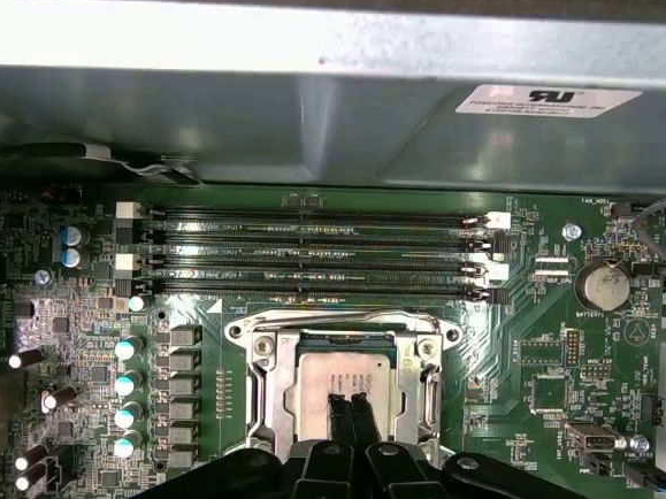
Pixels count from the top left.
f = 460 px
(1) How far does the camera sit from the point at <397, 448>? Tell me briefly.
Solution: Around 12.0 cm.
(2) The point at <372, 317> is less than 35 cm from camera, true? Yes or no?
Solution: Yes.
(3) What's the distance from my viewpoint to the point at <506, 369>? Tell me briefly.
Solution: 20.5 cm, roughly.
